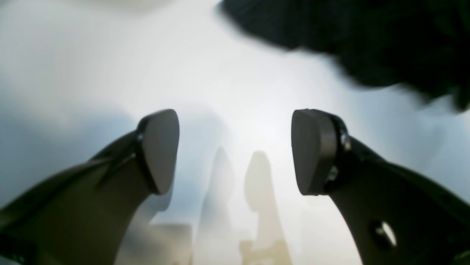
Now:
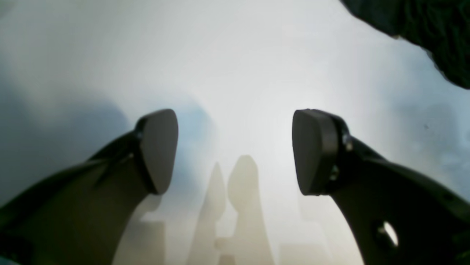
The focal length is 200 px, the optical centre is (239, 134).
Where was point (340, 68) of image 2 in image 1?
[229, 91]
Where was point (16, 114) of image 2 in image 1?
out of view
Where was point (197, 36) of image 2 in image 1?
[53, 82]
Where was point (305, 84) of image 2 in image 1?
[188, 118]
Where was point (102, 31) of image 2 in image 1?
out of view
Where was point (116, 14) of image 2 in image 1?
out of view
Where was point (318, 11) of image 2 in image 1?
[198, 24]
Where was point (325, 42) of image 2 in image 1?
[209, 62]
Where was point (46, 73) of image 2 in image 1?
out of view
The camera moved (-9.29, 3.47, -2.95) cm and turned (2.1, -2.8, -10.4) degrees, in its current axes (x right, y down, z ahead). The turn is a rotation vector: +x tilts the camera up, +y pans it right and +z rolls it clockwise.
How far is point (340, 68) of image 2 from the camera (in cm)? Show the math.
Same point in image 1: (229, 91)
Lens distortion: small
Corrected for the turn = (229, 91) rotated by (-2.1, 2.8, 10.4) degrees = (246, 98)
Shift in x = 246 - 340 = -94 px
Pixels from centre = 246 - 239 = 7 px
Depth = (focal length · move right - pixels from centre · move ahead) / shift = (200 · (-9.29) - 7 · (-2.95)) / (-94) = (-1858 - (-20.65)) / (-94) = -1837.35 / (-94) = 19.5 cm
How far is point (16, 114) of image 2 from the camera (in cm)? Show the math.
Same point in image 1: out of view, so can't triangulate
Depth by eye ≈ 18.1 cm
